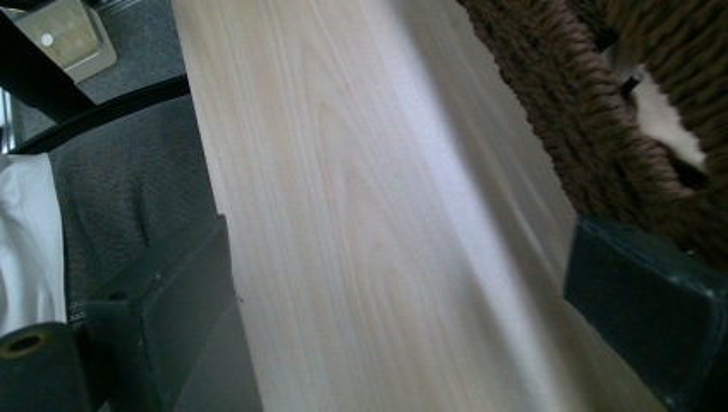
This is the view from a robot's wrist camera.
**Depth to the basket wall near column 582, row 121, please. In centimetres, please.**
13.3 cm

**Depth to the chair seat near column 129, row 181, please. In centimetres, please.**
29.7 cm

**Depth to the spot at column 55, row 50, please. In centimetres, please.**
111.3 cm

